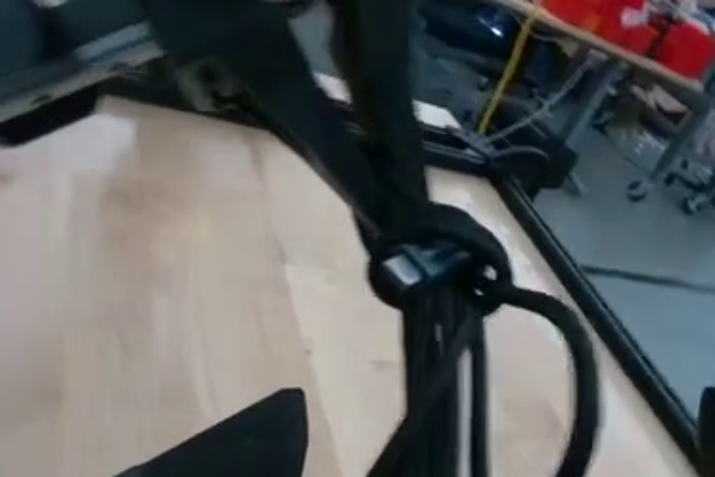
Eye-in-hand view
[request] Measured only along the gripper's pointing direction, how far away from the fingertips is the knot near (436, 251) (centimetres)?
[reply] about 6.2 cm
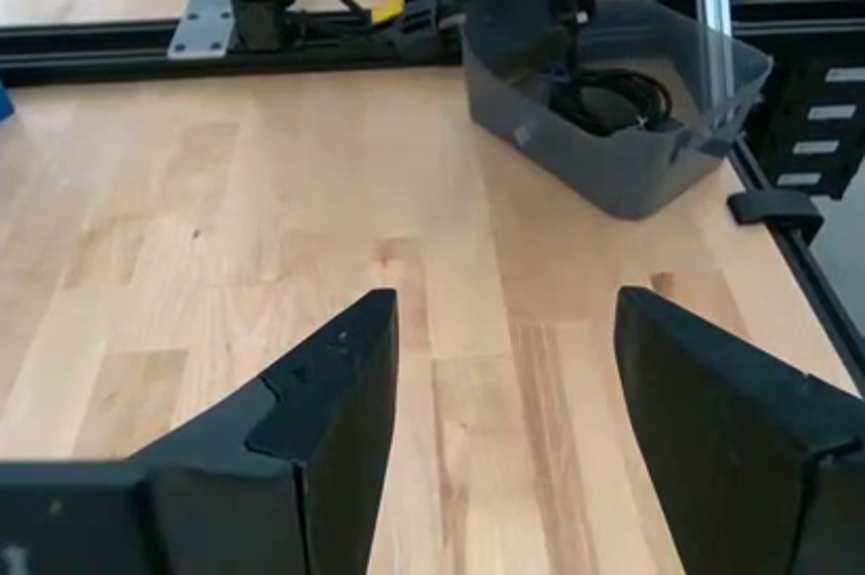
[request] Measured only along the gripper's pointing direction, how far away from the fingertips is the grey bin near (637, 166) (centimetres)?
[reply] about 31.4 cm
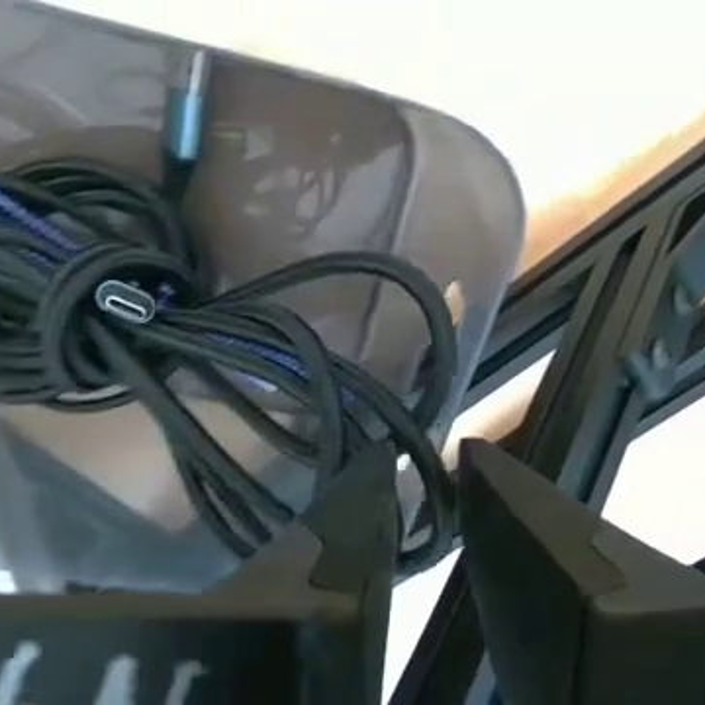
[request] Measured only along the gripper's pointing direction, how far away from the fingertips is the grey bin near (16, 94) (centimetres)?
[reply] about 10.6 cm
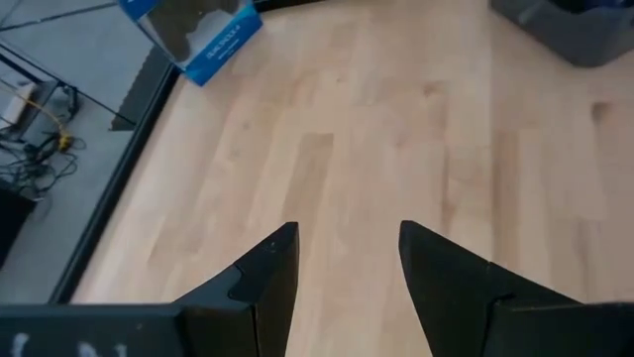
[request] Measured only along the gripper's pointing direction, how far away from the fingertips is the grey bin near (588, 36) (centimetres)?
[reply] about 25.7 cm
